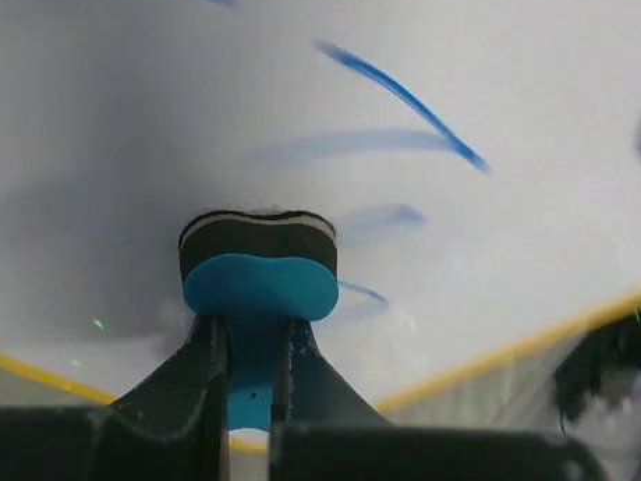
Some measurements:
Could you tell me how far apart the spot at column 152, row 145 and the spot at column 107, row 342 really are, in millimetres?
74
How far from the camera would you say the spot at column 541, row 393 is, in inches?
18.0
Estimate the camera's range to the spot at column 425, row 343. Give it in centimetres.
18.1
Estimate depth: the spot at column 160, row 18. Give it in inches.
3.6
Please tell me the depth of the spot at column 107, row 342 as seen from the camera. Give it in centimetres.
15.7
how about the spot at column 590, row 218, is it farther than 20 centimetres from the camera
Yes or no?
no
